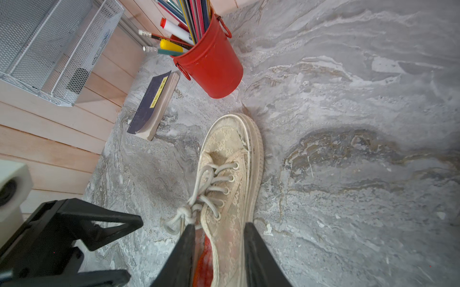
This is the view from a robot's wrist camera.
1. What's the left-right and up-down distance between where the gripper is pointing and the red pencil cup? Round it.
2 cm left; 8 cm up.
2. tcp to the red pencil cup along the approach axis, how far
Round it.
23 cm.
